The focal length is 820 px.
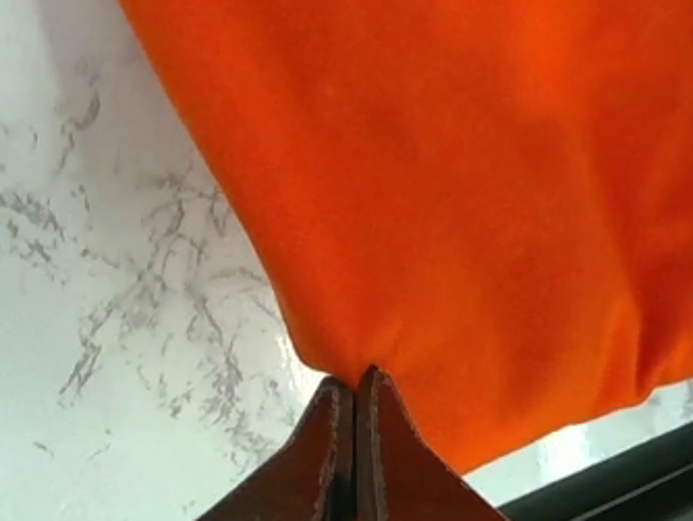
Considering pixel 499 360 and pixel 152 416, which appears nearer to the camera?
pixel 499 360

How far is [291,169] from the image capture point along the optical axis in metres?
0.18

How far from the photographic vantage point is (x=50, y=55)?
0.19m

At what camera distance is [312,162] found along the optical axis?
18.2 cm

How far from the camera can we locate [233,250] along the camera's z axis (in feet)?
0.72

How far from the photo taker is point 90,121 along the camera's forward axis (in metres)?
0.20

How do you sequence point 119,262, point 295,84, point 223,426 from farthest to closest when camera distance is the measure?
point 223,426
point 119,262
point 295,84

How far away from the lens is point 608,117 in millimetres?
221

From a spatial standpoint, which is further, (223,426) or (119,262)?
(223,426)

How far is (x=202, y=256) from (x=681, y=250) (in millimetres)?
130

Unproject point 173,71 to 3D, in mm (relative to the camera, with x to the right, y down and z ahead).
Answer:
(-37, -40, 177)

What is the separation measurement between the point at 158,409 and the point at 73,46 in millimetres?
97

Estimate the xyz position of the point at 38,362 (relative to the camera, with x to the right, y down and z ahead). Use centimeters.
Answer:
(-7.8, 2.6, 20.8)

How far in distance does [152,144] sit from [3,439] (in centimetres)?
8.5

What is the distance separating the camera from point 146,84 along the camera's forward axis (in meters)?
0.20

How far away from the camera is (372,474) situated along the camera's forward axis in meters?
0.10

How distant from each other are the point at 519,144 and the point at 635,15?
0.05m

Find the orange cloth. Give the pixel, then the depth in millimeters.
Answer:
[561, 84], 215 millimeters
